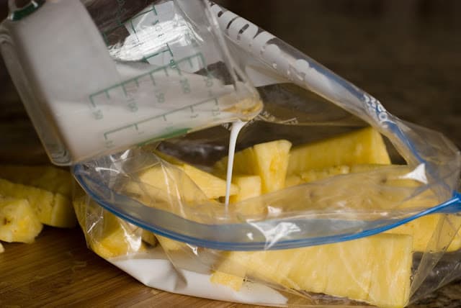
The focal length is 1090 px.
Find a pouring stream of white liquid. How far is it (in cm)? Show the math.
Location: (230, 156)
Endpoints: (225, 210), (237, 120)
Span in pixels = sqrt((237 - 225)^2 + (210 - 120)^2) = 91 px
Actual span: about 5.5 cm
Depth = focal length * actual span / span in pixels = 1090 * 5.5 / 91 = 65.9 cm
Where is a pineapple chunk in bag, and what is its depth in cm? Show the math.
Location: (190, 171)
Endpoints: (142, 171), (238, 191)
Span in pixels = sqrt((238 - 142)^2 + (191 - 171)^2) = 98 px
Actual span: about 6.0 cm
Depth = focal length * actual span / span in pixels = 1090 * 6.0 / 98 = 66.7 cm
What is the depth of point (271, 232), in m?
0.61
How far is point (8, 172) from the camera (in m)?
0.80
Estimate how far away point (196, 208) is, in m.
0.64
